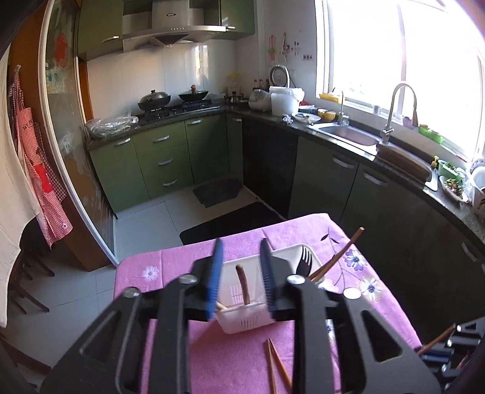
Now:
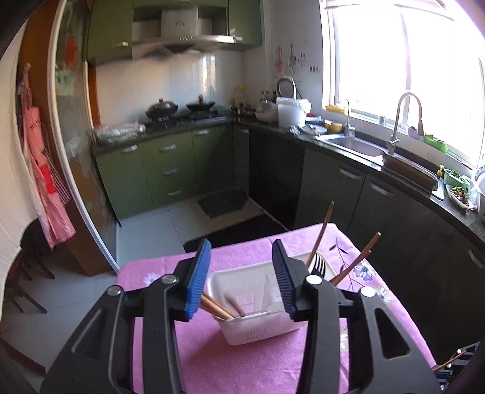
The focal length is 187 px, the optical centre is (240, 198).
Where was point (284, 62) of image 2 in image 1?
[277, 50]
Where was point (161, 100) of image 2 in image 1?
[153, 91]
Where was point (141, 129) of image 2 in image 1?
[134, 121]
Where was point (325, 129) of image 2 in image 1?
[318, 118]
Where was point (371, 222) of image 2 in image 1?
[364, 211]
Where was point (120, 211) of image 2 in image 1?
[116, 204]
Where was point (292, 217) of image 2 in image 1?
[286, 206]
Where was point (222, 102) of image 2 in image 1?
[215, 91]
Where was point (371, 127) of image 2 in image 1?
[365, 116]
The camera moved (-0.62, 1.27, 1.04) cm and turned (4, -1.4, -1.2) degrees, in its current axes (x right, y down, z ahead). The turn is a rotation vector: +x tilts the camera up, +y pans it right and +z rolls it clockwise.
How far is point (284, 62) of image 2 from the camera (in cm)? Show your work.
Match in image 1: (277, 50)
Lens distortion: too large to triangulate
Depth ~ 146.3 cm
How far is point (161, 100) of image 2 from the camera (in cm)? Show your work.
Match in image 1: (153, 91)
Lens distortion: too large to triangulate
Depth ~ 146.0 cm
